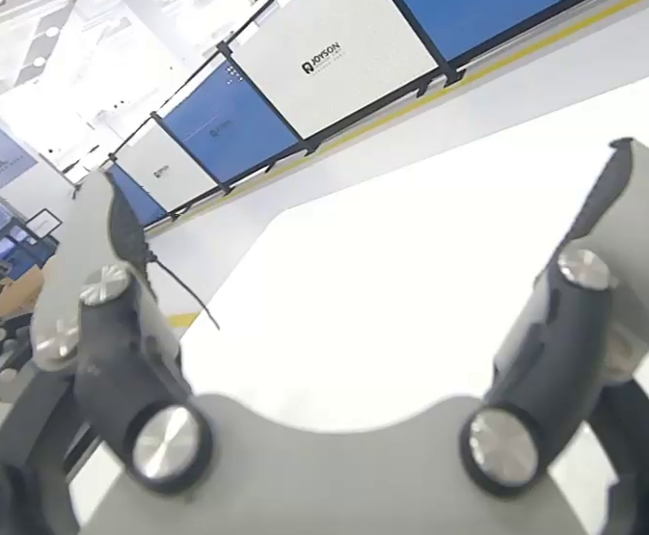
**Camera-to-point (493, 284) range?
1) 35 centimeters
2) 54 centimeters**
1) 35 centimeters

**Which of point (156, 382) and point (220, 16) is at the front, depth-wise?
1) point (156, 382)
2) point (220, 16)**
1) point (156, 382)

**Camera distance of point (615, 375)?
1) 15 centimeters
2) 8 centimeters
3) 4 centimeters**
2) 8 centimeters

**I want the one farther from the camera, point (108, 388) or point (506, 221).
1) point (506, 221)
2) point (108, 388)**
1) point (506, 221)

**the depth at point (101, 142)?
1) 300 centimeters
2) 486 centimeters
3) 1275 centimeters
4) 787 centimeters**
2) 486 centimeters

